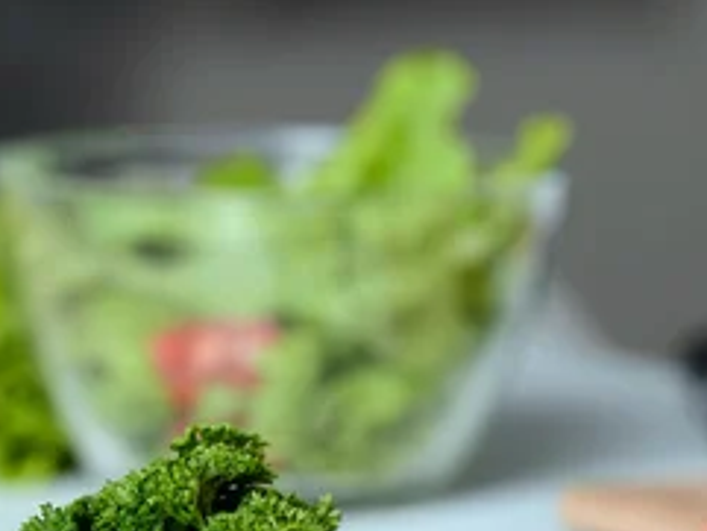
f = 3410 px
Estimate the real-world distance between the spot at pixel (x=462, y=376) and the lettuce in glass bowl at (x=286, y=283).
My estimate is 8.3 cm.
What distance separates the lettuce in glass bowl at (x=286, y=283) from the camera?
110.2 cm.
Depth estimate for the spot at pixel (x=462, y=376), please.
Maybe 115.9 cm.
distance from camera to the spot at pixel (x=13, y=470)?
Close to 123.5 cm.
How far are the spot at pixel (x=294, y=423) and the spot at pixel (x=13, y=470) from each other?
About 17.2 cm, straight-line.
